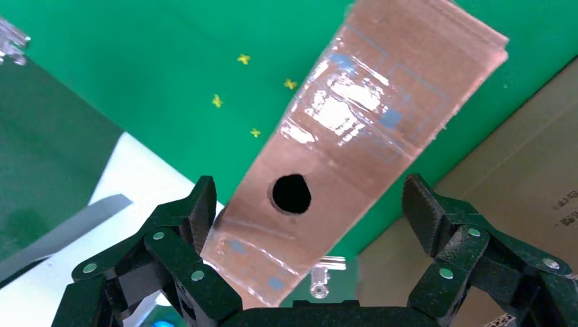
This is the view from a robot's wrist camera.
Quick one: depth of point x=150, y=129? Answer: About 15.9 inches from the camera.
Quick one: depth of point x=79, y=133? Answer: About 17.2 inches from the camera.
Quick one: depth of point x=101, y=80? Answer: About 15.4 inches from the camera.
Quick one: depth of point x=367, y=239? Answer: About 15.1 inches from the camera.
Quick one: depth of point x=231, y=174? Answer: About 15.6 inches from the camera.
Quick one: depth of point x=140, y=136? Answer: About 16.2 inches from the camera.
